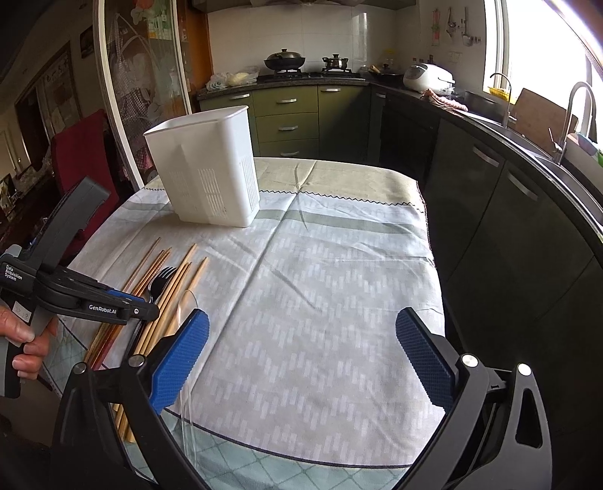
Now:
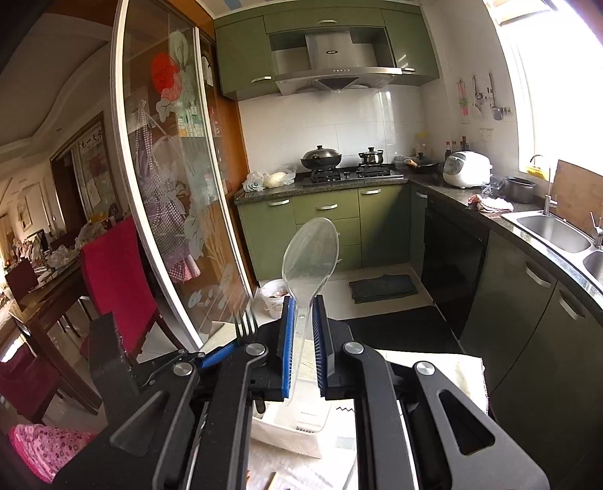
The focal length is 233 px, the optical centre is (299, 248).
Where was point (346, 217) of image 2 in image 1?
[305, 111]
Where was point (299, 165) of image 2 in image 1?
[262, 67]
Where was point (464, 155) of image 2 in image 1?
[426, 65]
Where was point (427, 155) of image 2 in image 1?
[393, 68]
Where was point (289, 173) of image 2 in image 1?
[252, 73]
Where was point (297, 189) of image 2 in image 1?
[258, 84]
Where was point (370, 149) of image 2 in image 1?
[335, 55]
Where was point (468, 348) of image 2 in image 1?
hidden
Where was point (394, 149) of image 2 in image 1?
[362, 63]
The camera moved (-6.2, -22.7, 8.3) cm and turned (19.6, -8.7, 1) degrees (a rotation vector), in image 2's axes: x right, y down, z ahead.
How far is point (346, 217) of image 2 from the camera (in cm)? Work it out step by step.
Same point in image 1: (305, 111)
Lens distortion: too large to triangulate
Depth by eye ≈ 164.5 cm
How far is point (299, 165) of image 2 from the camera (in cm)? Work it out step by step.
Same point in image 1: (262, 67)
Lens distortion: too large to triangulate
Depth by eye ≈ 201.1 cm
